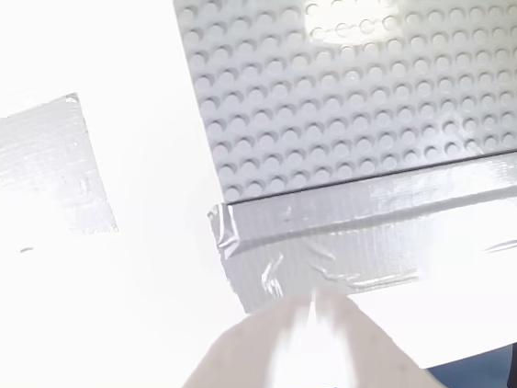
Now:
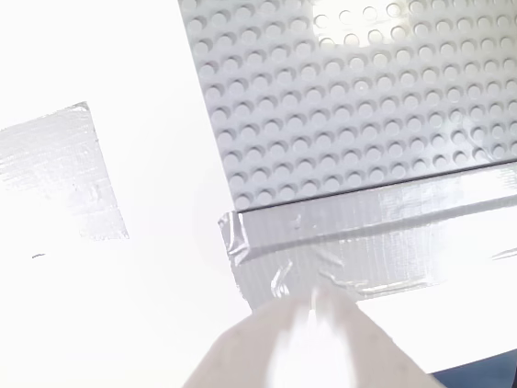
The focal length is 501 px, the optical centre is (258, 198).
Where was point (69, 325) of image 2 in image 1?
[58, 319]
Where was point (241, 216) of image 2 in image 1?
[230, 208]
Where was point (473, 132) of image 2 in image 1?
[465, 123]
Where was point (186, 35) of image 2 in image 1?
[178, 25]
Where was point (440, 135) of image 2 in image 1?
[431, 126]
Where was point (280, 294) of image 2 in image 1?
[271, 288]
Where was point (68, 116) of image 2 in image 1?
[58, 107]
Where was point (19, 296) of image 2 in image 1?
[8, 291]
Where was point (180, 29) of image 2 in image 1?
[170, 20]
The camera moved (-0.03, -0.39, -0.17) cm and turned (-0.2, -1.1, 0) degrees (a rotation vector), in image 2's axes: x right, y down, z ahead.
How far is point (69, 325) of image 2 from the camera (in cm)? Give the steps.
Match in image 1: (58, 319)
Lens distortion: too large to triangulate
Estimated depth ≈ 22.2 cm
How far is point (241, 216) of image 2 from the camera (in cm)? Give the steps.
Match in image 1: (230, 208)
Lens distortion: small
With the camera's turn undone = (230, 208) rotated by (0.2, 1.1, 0) degrees = (240, 206)
Shift in y = 206 - 216 = -10 px
Pixels from centre = 206 - 198 = 8 px
Depth = (focal length · move down - pixels from centre · move ahead) / shift = (501 · (-0.39) - 8 · (-0.17)) / (-10) = (-195.39 - (-1.36)) / (-10) = -194.03 / (-10) = 19.4 cm
